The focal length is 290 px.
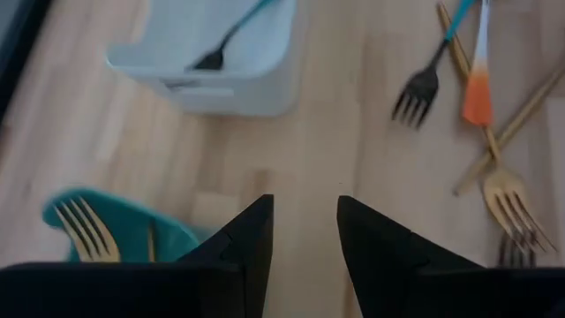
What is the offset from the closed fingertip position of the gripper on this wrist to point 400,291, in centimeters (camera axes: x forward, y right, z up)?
(-4.7, 1.6, -1.0)

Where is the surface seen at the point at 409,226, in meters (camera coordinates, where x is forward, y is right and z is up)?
(0.213, 0.093, -0.048)

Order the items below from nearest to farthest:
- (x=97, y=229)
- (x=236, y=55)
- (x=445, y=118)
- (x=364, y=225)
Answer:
(x=364, y=225)
(x=97, y=229)
(x=445, y=118)
(x=236, y=55)

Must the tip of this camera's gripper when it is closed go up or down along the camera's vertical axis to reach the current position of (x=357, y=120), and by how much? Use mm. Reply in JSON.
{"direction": "up", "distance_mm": 54}

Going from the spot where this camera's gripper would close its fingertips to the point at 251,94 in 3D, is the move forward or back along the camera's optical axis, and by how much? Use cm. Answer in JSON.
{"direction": "forward", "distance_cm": 9.8}

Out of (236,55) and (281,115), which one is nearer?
(281,115)

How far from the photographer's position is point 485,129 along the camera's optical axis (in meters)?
0.21

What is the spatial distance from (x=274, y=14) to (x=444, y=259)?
0.28 meters

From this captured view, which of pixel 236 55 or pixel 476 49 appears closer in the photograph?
pixel 476 49

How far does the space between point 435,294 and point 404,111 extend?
0.21 metres

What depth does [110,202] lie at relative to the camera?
18.7 cm

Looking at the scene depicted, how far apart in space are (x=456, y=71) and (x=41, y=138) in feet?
1.36

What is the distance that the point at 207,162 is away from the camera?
258 millimetres

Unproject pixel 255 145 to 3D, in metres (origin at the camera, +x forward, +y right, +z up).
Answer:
(0.254, -0.026, 0.015)

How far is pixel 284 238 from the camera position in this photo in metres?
0.23

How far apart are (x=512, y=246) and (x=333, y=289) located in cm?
12.9

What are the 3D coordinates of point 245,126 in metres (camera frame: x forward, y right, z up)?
(0.261, -0.035, 0.032)

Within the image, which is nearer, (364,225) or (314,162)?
(364,225)

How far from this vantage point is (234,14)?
29.6cm

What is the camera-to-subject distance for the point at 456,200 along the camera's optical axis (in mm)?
212

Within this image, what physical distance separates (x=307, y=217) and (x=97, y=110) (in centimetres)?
24.6

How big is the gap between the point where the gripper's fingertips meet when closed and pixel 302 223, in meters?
0.12

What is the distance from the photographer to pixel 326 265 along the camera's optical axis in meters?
0.22

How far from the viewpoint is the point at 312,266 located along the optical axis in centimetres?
21.8

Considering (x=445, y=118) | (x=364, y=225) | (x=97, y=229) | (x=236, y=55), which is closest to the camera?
(x=364, y=225)

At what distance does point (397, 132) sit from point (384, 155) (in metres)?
0.02

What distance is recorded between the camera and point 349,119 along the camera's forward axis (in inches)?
9.63
